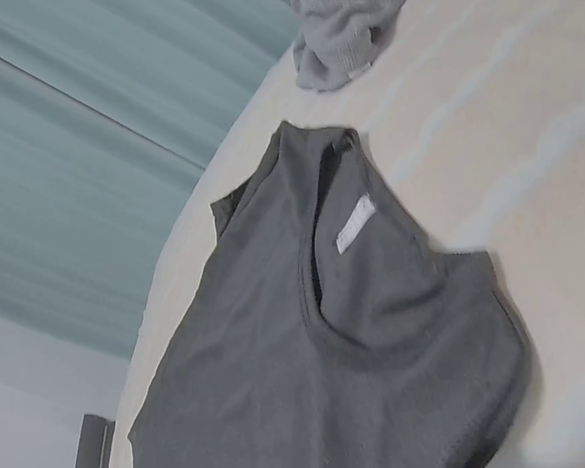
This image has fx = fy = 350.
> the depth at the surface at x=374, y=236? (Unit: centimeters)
17.3
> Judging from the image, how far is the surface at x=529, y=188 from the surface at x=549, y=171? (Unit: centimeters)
1.0
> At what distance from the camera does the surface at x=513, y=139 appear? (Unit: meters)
0.124
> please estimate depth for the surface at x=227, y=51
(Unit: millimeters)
1462
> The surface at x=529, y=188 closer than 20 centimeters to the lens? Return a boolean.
true
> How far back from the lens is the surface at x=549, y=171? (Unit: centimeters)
10.1
